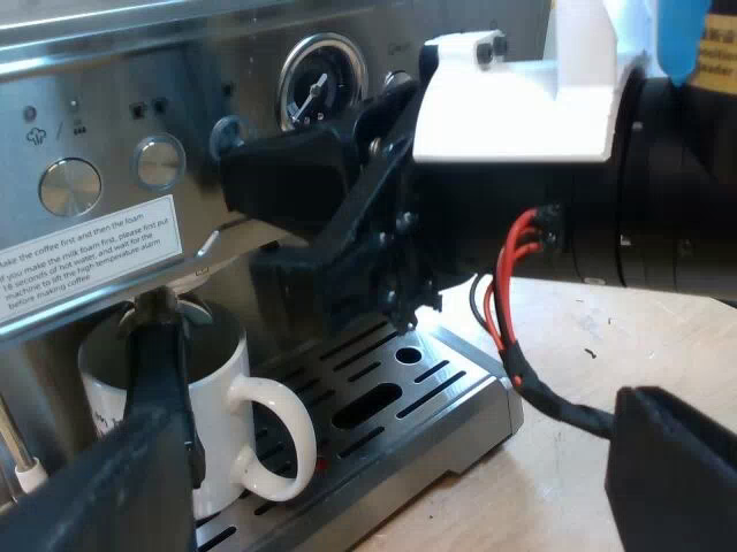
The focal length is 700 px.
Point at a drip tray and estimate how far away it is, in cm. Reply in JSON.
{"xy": [408, 408], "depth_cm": 44.8}
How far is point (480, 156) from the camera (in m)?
0.17
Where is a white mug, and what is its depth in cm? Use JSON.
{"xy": [223, 391], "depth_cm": 33.6}
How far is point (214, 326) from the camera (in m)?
0.36
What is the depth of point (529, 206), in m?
0.18
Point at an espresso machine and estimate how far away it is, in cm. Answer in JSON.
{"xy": [129, 94], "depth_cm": 21.8}
